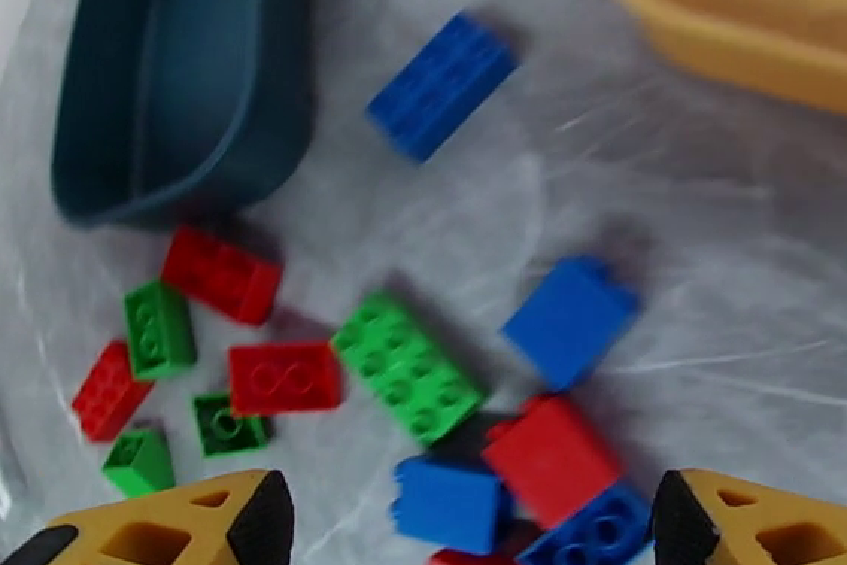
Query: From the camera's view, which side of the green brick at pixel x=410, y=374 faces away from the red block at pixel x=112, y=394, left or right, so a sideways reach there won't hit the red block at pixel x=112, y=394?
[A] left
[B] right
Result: B
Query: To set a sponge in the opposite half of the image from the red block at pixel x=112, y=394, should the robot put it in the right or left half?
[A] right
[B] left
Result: A
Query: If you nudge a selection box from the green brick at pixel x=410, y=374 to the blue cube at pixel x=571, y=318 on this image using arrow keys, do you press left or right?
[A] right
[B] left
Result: A
